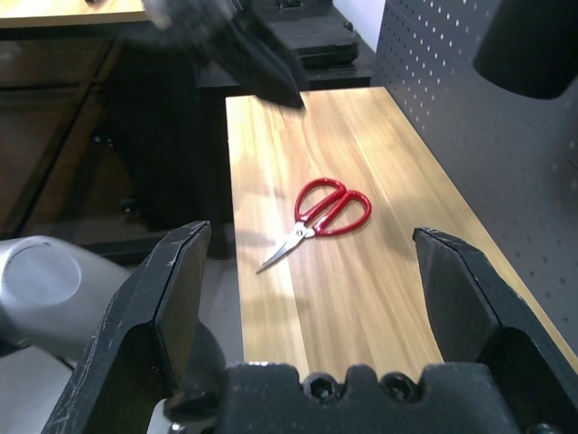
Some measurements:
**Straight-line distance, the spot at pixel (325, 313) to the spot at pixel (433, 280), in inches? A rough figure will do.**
9 inches

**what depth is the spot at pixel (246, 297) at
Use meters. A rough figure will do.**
0.35 meters

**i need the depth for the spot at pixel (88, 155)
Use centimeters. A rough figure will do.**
148 centimeters

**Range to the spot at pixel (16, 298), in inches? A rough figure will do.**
11 inches

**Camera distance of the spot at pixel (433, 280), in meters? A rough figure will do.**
0.11 meters

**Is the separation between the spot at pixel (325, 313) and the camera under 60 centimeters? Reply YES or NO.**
YES

